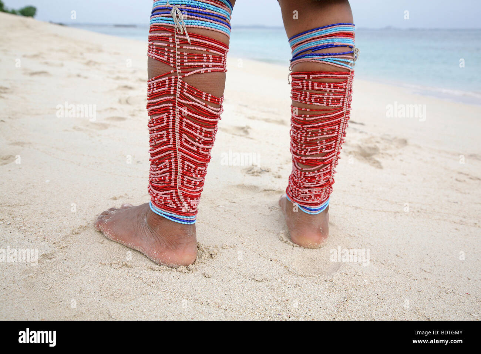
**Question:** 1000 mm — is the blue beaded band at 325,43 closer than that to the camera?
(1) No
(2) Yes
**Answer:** (2)

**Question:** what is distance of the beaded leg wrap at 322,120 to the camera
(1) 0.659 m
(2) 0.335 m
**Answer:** (1)

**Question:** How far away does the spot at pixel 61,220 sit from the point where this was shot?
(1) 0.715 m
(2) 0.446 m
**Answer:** (1)

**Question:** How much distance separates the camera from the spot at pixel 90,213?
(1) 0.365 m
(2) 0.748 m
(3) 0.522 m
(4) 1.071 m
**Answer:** (2)

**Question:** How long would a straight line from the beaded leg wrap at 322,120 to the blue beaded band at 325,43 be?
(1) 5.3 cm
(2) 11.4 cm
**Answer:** (2)

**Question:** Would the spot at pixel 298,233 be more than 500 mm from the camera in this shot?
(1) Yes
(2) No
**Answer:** (1)

